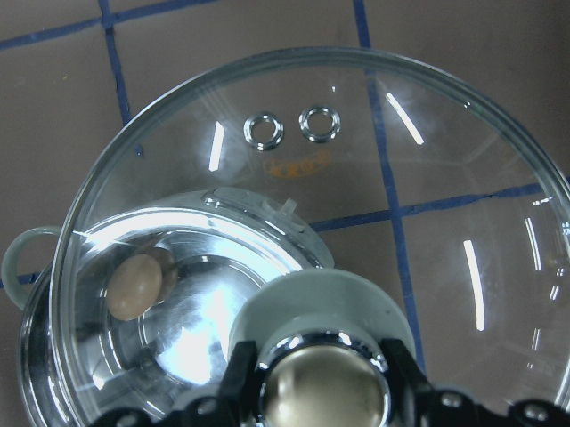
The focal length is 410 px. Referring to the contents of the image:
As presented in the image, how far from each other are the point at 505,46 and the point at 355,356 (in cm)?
36.4

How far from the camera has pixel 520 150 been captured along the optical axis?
0.206m

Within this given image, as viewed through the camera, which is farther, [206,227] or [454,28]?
[454,28]

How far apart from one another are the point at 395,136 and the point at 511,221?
137mm

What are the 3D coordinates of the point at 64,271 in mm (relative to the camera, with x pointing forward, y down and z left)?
(215, 32, 118)

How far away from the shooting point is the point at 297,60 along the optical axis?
8.15 inches

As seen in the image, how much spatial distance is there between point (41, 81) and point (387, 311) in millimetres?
416

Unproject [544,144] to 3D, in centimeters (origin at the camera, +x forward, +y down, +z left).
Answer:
(38.5, -6.2, -23.8)

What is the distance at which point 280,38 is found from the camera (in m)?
0.391

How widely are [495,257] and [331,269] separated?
29.4 cm

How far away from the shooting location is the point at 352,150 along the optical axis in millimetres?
396

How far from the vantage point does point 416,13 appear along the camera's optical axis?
381 mm

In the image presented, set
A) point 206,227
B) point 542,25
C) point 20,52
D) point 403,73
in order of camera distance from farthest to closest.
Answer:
point 20,52 > point 542,25 > point 206,227 > point 403,73

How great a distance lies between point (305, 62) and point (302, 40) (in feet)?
0.663

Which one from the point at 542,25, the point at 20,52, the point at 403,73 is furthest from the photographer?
the point at 20,52

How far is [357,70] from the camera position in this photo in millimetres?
209

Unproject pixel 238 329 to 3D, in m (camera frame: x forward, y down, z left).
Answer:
(0.160, 0.046, 0.020)

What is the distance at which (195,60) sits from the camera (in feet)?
1.304

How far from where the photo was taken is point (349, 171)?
0.399m

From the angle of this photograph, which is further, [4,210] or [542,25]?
[4,210]

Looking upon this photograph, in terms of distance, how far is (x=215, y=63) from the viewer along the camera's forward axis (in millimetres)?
397

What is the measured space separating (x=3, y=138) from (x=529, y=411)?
0.488 m

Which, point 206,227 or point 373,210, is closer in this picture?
point 206,227
